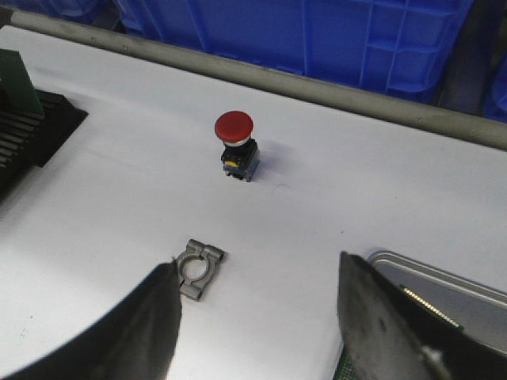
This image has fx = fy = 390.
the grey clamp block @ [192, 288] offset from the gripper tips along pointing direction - 0.203 m
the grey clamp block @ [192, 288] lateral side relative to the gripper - left
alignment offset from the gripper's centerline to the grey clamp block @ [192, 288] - 0.058 m to the left / 0.148 m down
